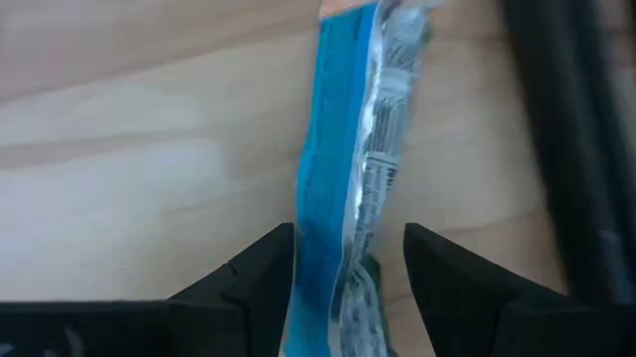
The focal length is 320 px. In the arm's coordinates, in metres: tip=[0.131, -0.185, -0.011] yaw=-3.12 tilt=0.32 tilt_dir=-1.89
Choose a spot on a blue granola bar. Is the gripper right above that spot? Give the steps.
Blue granola bar: at (348, 169)
Where the gripper would land: (350, 235)
Error right in the picture ≈ -0.004 m
Error up in the picture ≈ 0.023 m
Picture right, in the arm's axes = (cos(yaw), sin(yaw)) = (cos(-3.12), sin(-3.12)) = (-1.000, -0.022)
Picture up, in the arm's axes = (-sin(yaw), cos(yaw)) = (0.022, -1.000)
Move = error right × picture right + error up × picture up = -0.004 × (-1.000, -0.022) + 0.023 × (0.022, -1.000) = (0.005, -0.023) m
Goal = tip + move = (0.131, -0.185) + (0.005, -0.023) = (0.136, -0.208) m
Distance to move = √(0.005² + (-0.023)²) = 0.024 m
Lined up (within 0.02 m)? 0.024 ≥ 0.02, so no
